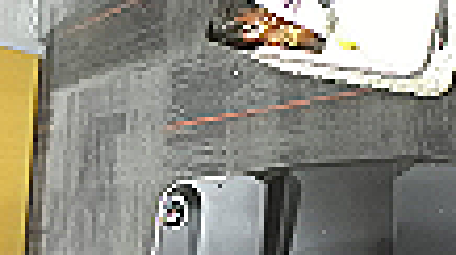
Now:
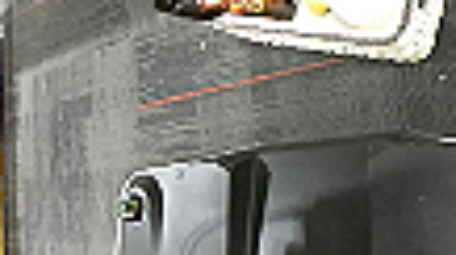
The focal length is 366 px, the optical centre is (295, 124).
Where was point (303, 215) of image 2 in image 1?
[331, 225]
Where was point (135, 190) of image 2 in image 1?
[176, 197]
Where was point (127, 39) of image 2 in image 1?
[164, 64]
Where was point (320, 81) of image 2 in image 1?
[344, 109]
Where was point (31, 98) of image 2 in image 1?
[65, 114]
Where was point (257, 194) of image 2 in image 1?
[290, 206]
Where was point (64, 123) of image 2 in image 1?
[96, 138]
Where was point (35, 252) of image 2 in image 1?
out of view
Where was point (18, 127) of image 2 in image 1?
[50, 140]
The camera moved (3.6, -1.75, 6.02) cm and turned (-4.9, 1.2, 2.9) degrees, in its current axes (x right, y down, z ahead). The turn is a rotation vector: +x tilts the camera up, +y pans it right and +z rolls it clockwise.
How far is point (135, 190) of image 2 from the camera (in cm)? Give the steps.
Same point in image 1: (176, 197)
Lens distortion: small
With the camera's turn undone = (176, 197) rotated by (4.9, -1.2, -2.9) degrees = (172, 171)
Disparity in x = 172 - 135 = 37 px
Pixels from centre = 172 - 295 = -123 px
Depth = (focal length · move right - pixels from centre · move ahead) / disparity = (366 · 3.6 - (-123) · 6.02) / 37 = (1317.6 - (-740.46)) / 37 = 2058.06 / 37 = 55.6 cm
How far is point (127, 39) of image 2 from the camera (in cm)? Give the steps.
Same point in image 1: (164, 64)
Lens distortion: small
With the camera's turn undone = (164, 64) rotated by (4.9, -1.2, -2.9) degrees = (149, 38)
Disparity in x = 149 - 127 = 22 px
Pixels from centre = 149 - 295 = -146 px
Depth = (focal length · move right - pixels from centre · move ahead) / disparity = (366 · 3.6 - (-146) · 6.02) / 22 = (1317.6 - (-878.92)) / 22 = 2196.52 / 22 = 99.8 cm
